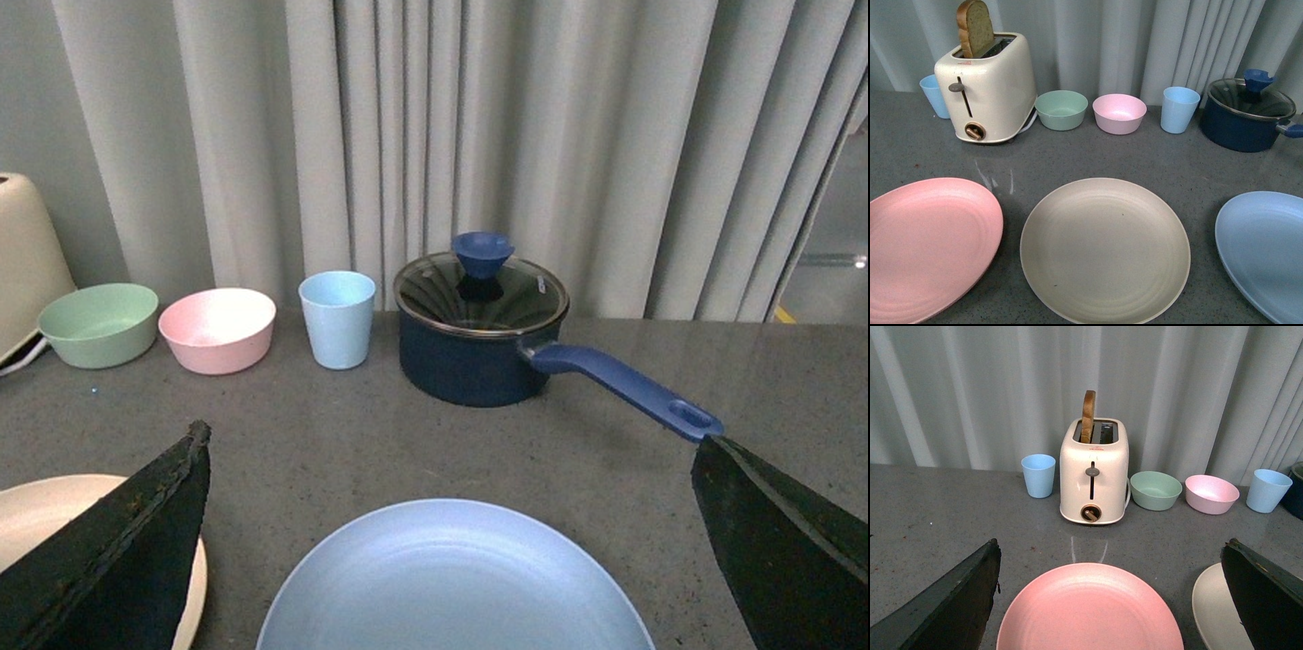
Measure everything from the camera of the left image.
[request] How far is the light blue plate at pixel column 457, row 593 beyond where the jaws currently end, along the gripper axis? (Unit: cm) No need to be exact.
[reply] 16
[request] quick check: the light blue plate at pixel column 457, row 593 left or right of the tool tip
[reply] right
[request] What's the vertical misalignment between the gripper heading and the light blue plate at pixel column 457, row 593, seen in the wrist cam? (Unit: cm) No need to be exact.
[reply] down: 27
